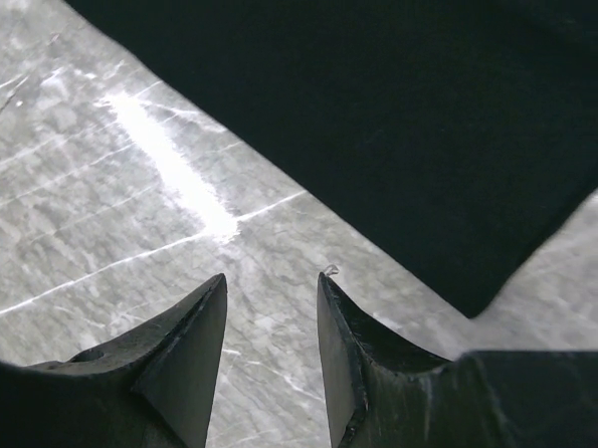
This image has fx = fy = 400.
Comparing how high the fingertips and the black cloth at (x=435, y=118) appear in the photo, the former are lower.
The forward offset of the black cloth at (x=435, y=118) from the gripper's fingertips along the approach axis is 110 millimetres.
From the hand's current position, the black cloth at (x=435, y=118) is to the right.
